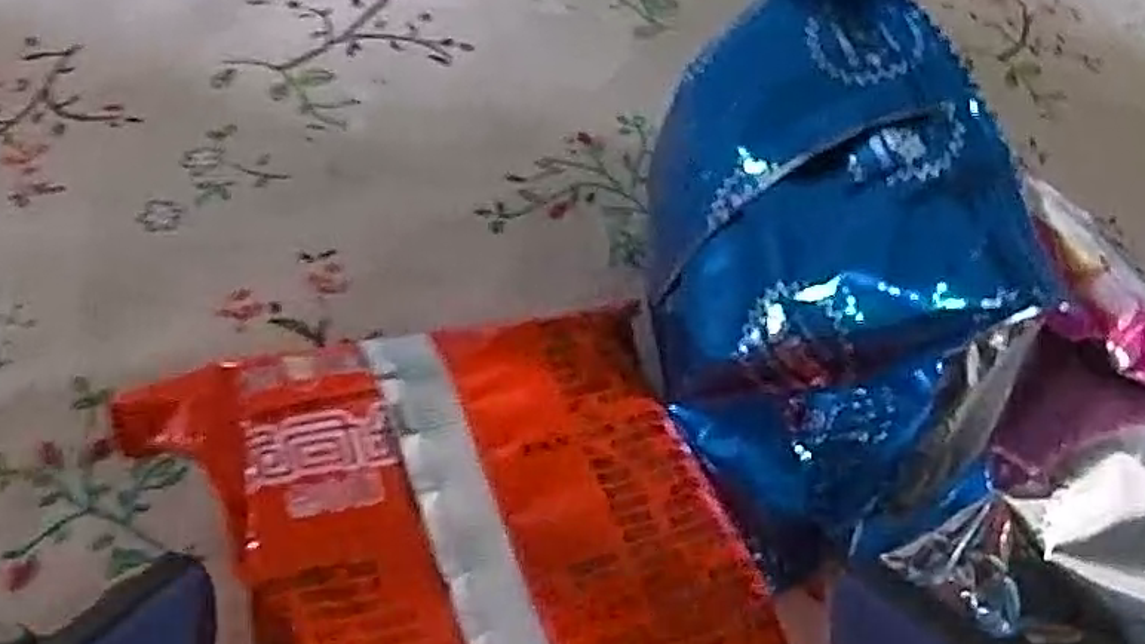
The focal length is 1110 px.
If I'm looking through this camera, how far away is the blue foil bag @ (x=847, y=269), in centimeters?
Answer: That's 15.2 cm.
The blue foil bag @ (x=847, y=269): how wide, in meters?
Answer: I'd say 0.063 m.
